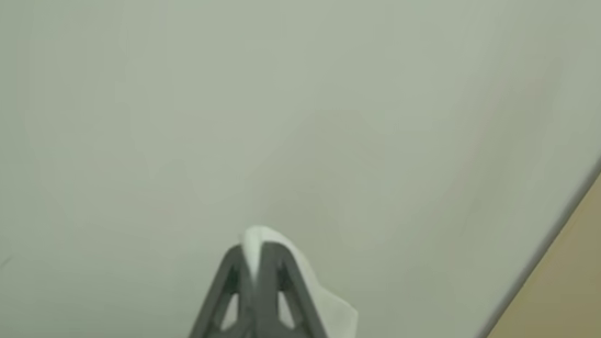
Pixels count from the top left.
Is the separation between the spot at (x=555, y=27) and the camera under 140 cm?
A. No
B. Yes
B
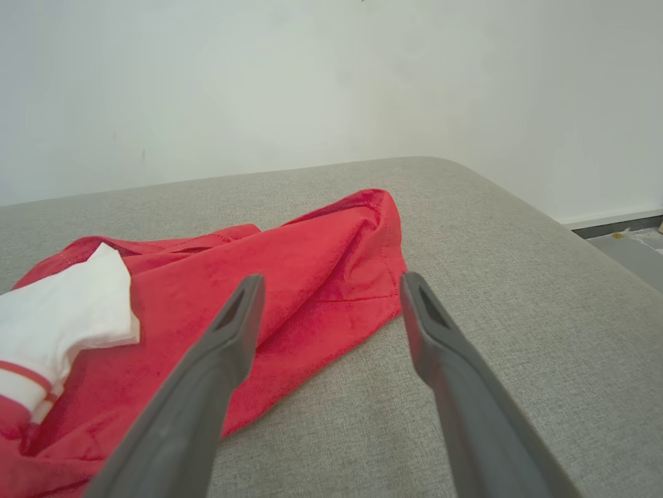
Is the separation between the spot at (x=161, y=244) and the camera under 70 cm?
A. Yes
B. No
A
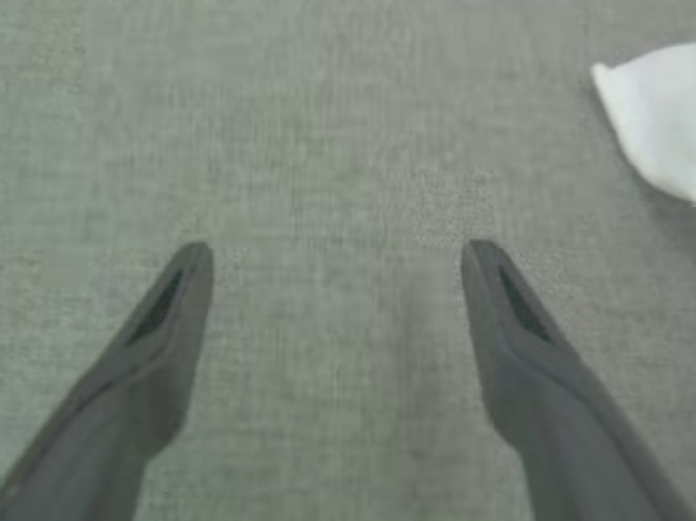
Is the separation between the spot at (x=302, y=332) and the camera under 20 cm?
A. Yes
B. No
A
